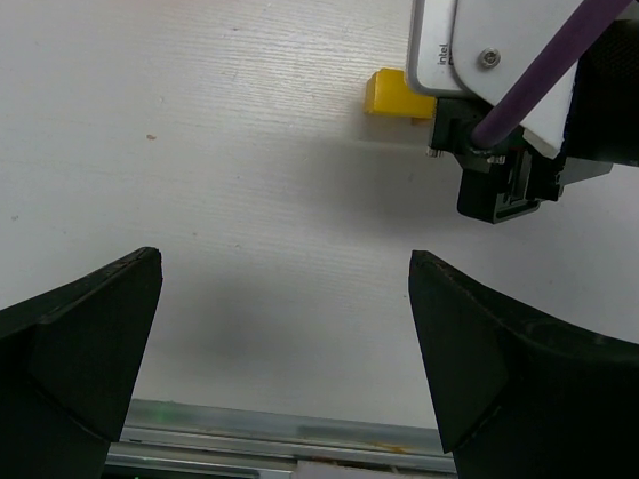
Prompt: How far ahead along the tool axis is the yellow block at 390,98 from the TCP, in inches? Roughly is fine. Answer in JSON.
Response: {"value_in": 6}

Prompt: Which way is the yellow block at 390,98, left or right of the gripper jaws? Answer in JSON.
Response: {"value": "right"}

